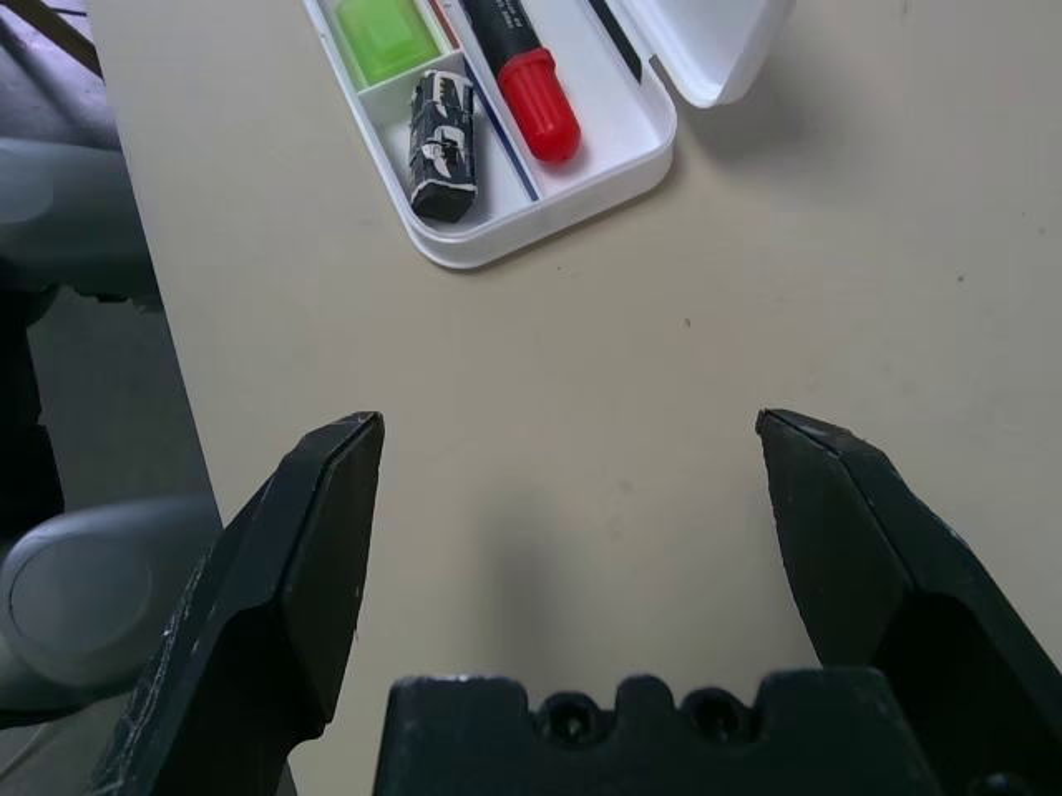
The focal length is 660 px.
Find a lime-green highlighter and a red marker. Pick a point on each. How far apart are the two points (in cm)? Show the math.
Lime-green highlighter: pixel (389, 33), depth: about 20.8 cm
Red marker: pixel (521, 65), depth: about 19.8 cm
Gap in the image plane: about 4.5 cm
Depth gap = 20.8 - 19.8 = 1.0 cm
Total distance = sqrt(gap in the image plane^2 + depth gap^2) = sqrt(4.5^2 + 1.0^2) = 4.6 cm
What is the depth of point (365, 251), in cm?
20.2
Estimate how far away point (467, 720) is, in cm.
6.0
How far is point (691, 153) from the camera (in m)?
0.202
